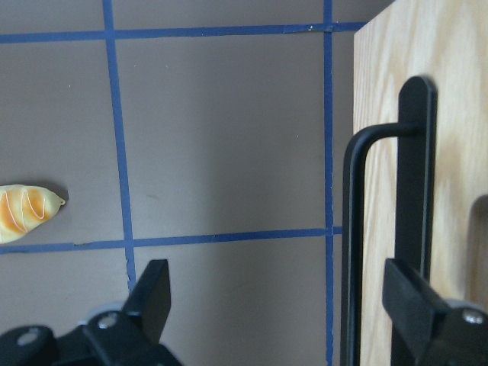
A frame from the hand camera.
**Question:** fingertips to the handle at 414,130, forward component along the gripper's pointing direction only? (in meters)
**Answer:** Approximately 0.042 meters.

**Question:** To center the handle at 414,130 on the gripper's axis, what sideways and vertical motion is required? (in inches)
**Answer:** Move 2.9 inches to the right and 2.3 inches up.

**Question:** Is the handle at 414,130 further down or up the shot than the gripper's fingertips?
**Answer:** The handle at 414,130 is further up in the shot.

